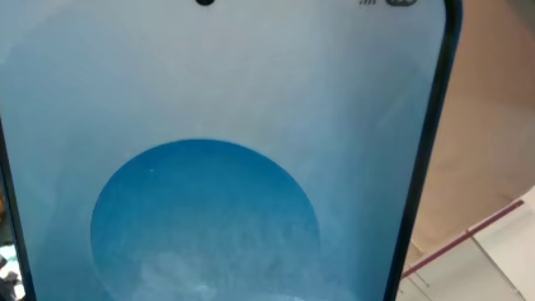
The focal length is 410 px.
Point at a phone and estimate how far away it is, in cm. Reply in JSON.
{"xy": [214, 92], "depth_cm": 6.9}
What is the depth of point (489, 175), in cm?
83.1
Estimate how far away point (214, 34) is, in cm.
6.6
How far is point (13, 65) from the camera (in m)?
0.07
